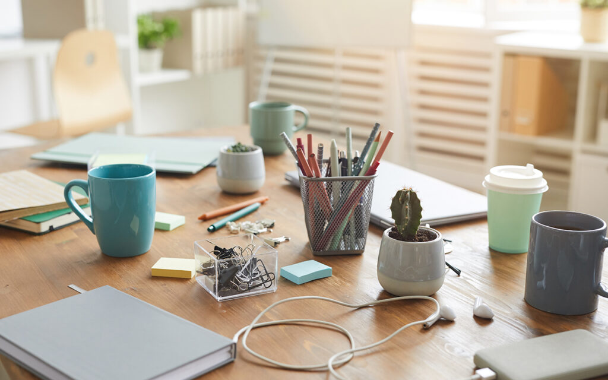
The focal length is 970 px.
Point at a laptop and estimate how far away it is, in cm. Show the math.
Position in the image: (429, 196)
Opposite edges: (285, 174), (485, 208)
Span in the image = sqrt((485 - 285)^2 + (208 - 174)^2) = 203 px
True span: about 26.9 cm
Depth = focal length * true span / span in the image = 970 * 26.9 / 203 = 128.5 cm
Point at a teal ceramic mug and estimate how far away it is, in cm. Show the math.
Position in the image: (119, 207)
Opposite edges: (107, 165), (133, 255)
Span in the image = sqrt((133 - 107)^2 + (255 - 165)^2) = 94 px
True span: about 10.6 cm
Depth = focal length * true span / span in the image = 970 * 10.6 / 94 = 109.4 cm
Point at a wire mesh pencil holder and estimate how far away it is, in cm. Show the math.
Position in the image: (337, 212)
Opposite edges: (325, 160), (338, 253)
Span in the image = sqrt((338 - 325)^2 + (253 - 160)^2) = 94 px
True span: about 10.8 cm
Depth = focal length * true span / span in the image = 970 * 10.8 / 94 = 111.4 cm
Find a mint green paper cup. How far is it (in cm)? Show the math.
Position in the image: (512, 205)
Opposite edges: (505, 252), (518, 166)
Span in the image = sqrt((518 - 505)^2 + (252 - 166)^2) = 87 px
True span: about 10.2 cm
Depth = focal length * true span / span in the image = 970 * 10.2 / 87 = 113.7 cm
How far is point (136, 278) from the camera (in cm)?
105.7
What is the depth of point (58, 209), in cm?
121.0
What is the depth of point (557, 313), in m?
0.98
